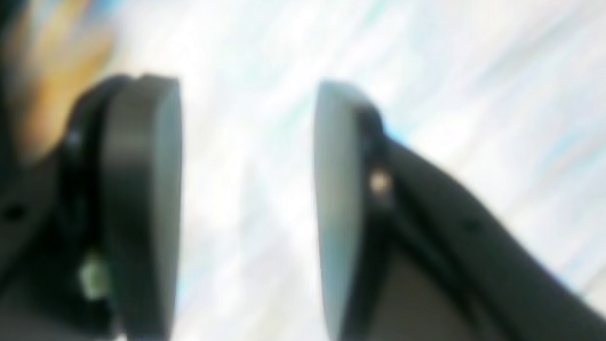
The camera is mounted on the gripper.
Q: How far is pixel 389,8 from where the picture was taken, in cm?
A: about 25.7 cm
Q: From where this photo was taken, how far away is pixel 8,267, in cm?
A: about 6.9 cm
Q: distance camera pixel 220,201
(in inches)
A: about 8.5 in
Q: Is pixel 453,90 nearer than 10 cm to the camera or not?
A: no
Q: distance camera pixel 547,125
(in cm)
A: about 29.4 cm
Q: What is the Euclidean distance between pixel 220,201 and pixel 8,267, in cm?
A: about 14.7 cm
